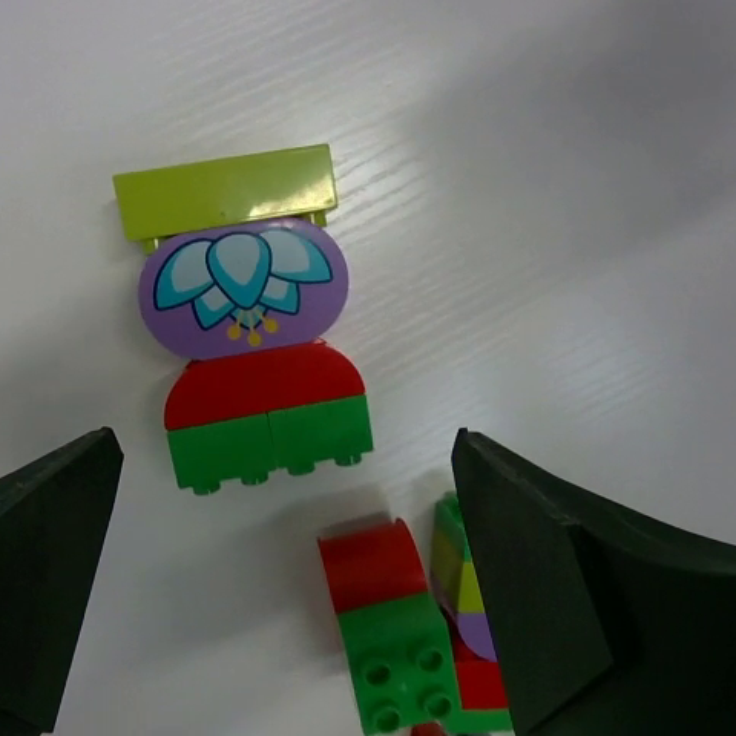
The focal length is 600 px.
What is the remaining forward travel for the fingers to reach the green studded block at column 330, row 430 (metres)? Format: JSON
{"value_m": 0.025}
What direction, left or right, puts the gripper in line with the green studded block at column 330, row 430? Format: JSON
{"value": "right"}
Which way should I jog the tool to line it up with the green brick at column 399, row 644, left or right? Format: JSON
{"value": "right"}
